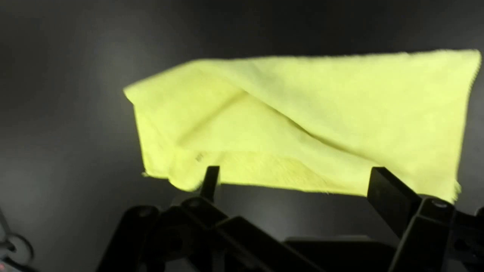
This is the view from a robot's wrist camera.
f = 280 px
lens-to-towel distance	29.5 centimetres.
the towel span	36.9 centimetres.
width of the towel in scene	15.6 centimetres.
